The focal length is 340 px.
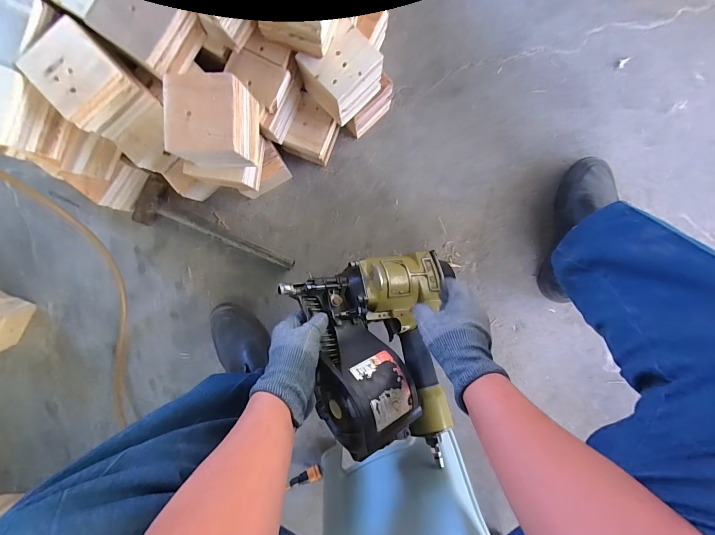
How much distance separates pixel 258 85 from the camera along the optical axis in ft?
1.642

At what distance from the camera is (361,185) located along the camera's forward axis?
0.679 m

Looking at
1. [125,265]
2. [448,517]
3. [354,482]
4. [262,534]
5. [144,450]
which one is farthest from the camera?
[125,265]

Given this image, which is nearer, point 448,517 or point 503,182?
point 448,517

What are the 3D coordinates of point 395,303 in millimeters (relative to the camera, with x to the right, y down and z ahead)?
(61, 58, 536)

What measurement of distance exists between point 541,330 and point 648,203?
31.1cm

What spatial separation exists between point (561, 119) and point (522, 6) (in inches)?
9.08

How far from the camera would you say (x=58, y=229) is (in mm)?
699

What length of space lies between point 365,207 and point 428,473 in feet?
1.555

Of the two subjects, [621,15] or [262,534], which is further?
[621,15]

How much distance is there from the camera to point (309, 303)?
51.2cm

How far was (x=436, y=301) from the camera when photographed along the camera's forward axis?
55.3 cm

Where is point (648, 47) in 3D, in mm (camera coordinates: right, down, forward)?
(544, -413, 633)

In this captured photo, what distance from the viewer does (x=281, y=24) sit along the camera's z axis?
445 mm

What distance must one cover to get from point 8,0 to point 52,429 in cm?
76.1

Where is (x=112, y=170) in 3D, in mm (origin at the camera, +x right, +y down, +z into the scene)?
(-436, -173, 602)

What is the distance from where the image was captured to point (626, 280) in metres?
0.445

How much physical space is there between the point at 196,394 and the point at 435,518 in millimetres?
361

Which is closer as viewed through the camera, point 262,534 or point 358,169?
point 262,534

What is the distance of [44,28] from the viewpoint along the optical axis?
1.378 ft

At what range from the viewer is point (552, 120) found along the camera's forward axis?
0.653 metres

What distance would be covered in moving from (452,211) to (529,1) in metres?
0.426

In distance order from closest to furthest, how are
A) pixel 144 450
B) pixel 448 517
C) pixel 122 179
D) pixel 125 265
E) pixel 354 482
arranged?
pixel 144 450 → pixel 448 517 → pixel 354 482 → pixel 122 179 → pixel 125 265
